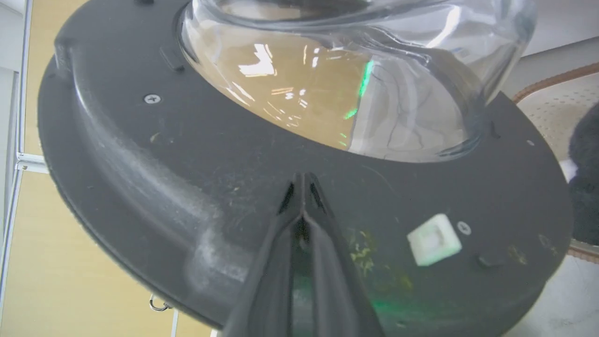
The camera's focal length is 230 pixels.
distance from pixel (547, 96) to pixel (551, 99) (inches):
0.3
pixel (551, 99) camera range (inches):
13.6
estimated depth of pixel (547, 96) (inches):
13.6
